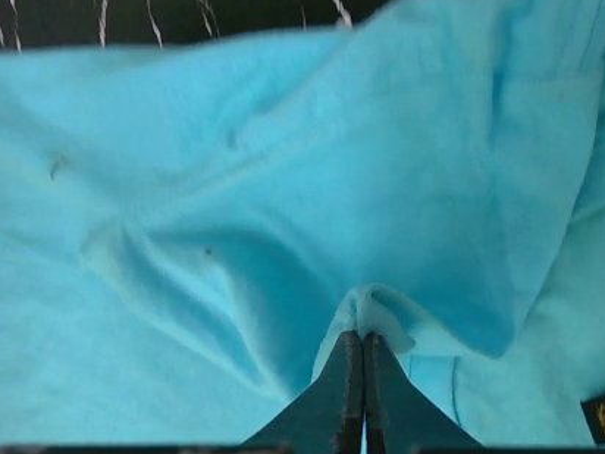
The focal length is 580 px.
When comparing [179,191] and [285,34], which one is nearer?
[285,34]

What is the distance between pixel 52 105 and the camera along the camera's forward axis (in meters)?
0.250

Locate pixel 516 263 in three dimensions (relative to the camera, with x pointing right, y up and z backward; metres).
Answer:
(0.067, -0.011, -0.175)

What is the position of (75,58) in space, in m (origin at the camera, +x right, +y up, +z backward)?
(-0.089, 0.066, -0.244)

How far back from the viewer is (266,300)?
21.4 cm

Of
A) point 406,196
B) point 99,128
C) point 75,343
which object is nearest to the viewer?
point 406,196

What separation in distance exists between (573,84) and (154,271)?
16.9 cm

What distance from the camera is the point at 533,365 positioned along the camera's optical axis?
0.615ft

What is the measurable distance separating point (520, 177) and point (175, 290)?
0.465ft

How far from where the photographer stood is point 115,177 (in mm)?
243

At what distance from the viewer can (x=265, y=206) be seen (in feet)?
0.714

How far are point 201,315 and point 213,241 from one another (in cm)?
3.2

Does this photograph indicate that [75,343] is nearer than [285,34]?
No

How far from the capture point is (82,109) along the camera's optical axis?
9.60 inches

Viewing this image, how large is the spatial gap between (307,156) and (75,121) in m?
0.104

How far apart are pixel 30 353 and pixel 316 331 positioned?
16.5 cm

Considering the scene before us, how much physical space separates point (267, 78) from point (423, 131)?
0.196 feet

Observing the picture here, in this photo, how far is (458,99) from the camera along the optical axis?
167 millimetres

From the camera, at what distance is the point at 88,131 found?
244mm

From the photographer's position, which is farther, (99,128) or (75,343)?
(75,343)

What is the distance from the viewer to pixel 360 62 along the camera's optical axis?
180mm

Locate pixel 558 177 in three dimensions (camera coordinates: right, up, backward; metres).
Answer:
(0.072, 0.014, -0.157)

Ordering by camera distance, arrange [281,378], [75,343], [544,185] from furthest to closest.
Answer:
[75,343]
[281,378]
[544,185]
